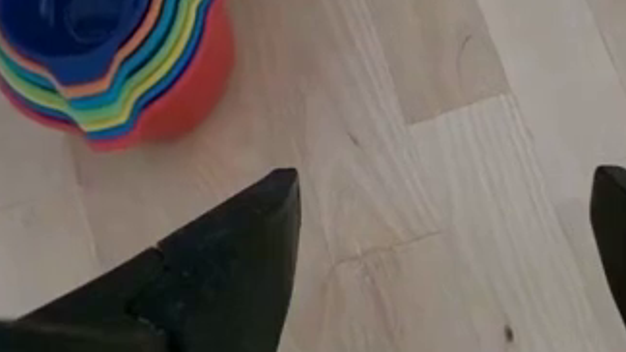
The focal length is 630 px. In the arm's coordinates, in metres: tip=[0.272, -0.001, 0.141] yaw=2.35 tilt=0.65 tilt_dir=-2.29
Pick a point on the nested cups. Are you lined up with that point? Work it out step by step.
Nested cups: at (109, 24)
Going straight down, the gripper lands at: (431, 237)
Gap right in the picture ≈ -0.115 m
Gap up in the picture ≈ 0.071 m
Picture right, in the arm's axes = (cos(yaw), sin(yaw)) = (cos(2.35), sin(2.35)) = (-0.703, 0.711)
Picture up, in the arm's axes = (-sin(yaw), cos(yaw)) = (-0.711, -0.703)
Move = gap right × picture right + gap up × picture up = -0.115 × (-0.703, 0.711) + 0.071 × (-0.711, -0.703) = (0.030, -0.132) m
New position = tip + move = (0.272, -0.001) + (0.030, -0.132) = (0.302, -0.133) m
Length of the move = √(0.030² + (-0.132)²) = 0.135 m
Lined up (within 0.02 m)? 0.135 ≥ 0.02, so no
